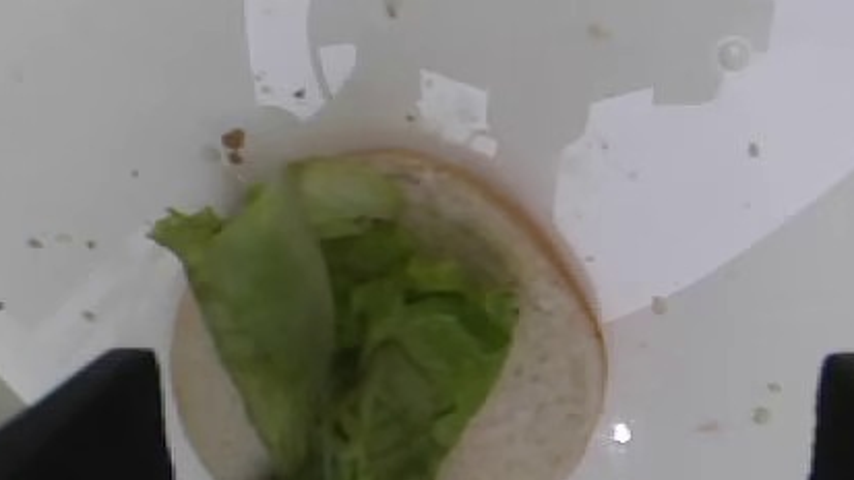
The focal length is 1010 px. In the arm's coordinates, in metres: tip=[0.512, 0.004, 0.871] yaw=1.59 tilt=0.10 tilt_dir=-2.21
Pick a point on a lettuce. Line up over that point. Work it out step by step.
Lettuce: pixel (410, 352)
Going straight down, the gripper lands at: (525, 172)
Offset right in the picture ≈ -0.019 m
Offset up in the picture ≈ -0.026 m
Picture right, in the arm's axes = (cos(yaw), sin(yaw)) = (cos(1.59), sin(1.59)) = (-0.019, 1.000)
Picture up, in the arm's axes = (-sin(yaw), cos(yaw)) = (-1.000, -0.019)
Move = offset right × picture right + offset up × picture up = -0.019 × (-0.019, 1.000) + (-0.026) × (-1.000, -0.019) = (0.026, -0.019) m
Target = tip + move = (0.512, 0.004) + (0.026, -0.019) = (0.538, -0.015) m
Distance to move = √(0.026² + (-0.019)²) = 0.032 m
Lined up before the move (within 0.02 m)? 0.032 ≥ 0.02, so no
